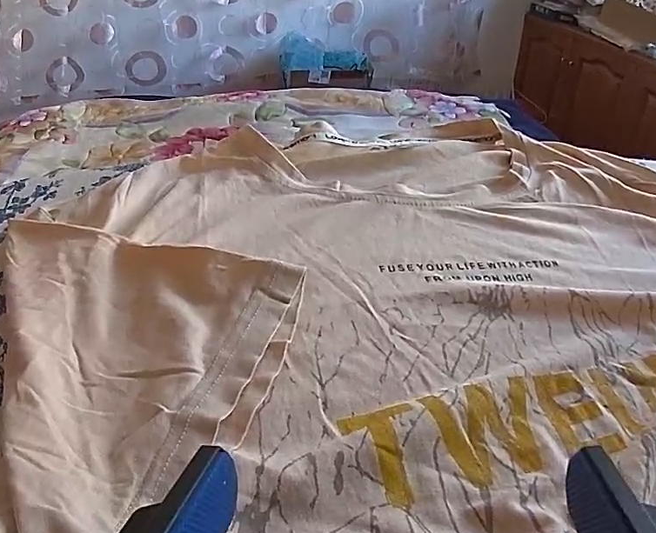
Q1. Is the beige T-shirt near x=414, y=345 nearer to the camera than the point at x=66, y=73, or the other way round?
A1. The beige T-shirt near x=414, y=345 is nearer.

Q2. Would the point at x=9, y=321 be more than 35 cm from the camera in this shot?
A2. No

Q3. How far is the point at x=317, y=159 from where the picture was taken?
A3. Depth: 14.3 in.

